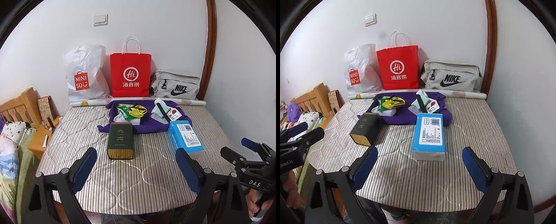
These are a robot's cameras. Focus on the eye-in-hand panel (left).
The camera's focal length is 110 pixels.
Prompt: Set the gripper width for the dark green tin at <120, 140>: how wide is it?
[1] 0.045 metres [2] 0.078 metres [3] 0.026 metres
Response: 2

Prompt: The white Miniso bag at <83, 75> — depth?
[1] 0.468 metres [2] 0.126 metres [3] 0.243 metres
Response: 1

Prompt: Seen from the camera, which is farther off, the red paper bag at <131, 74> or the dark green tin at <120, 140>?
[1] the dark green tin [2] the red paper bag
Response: 2

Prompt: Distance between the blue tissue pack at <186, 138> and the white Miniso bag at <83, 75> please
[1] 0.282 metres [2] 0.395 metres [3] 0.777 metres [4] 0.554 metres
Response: 4

